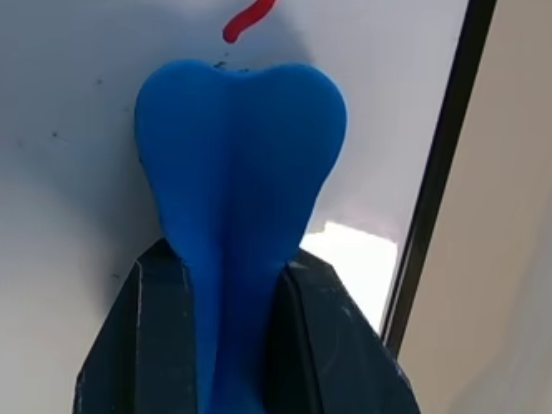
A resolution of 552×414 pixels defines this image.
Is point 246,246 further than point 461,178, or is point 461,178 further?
point 461,178

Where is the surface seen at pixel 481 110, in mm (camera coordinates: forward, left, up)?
(151, -44, 21)

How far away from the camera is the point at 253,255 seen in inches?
4.35

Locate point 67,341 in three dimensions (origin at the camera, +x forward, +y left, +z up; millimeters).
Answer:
(145, 48, -31)

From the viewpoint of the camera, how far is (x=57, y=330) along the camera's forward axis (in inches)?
5.66

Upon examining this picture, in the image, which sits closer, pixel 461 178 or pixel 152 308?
pixel 152 308

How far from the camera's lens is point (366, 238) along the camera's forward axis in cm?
15.3

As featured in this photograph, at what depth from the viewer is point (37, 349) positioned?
0.144 m

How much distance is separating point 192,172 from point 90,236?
0.042 m

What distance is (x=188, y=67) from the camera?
102 mm

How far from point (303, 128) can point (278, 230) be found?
0.056ft

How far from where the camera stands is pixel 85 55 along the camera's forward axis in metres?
0.121

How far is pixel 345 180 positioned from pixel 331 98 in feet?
0.139

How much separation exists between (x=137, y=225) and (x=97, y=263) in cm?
1.3

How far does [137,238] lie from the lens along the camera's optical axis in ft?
0.457

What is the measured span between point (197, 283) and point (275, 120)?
30 millimetres

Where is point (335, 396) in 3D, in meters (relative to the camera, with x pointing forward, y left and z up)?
(0.087, -0.008, -0.025)

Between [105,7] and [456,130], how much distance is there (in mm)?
79

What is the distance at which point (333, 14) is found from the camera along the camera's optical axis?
5.05 inches

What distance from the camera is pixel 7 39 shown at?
4.58 inches

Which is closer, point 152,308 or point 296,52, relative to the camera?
point 152,308
